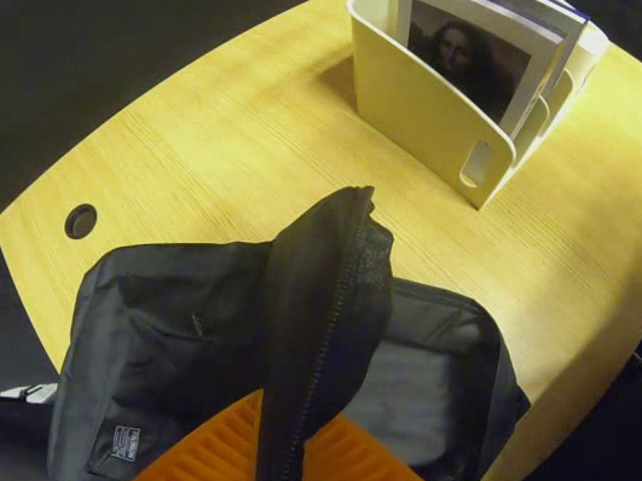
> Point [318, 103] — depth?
About 52.0 centimetres from the camera.
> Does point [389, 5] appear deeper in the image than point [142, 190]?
No.
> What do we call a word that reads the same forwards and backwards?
A word that reads the same in both directions is called a palindrome.
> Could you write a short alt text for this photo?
An open black bag lies on a wooden table near a pale holder filled with books.
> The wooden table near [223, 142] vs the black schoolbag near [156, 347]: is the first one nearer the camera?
No.
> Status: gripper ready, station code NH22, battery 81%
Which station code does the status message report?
NH22
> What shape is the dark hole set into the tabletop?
Round
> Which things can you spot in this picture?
A table, a black bag, a file holder with books, and orange gripper fingers
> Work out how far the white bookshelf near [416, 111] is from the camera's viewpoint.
It's 39.9 centimetres away.
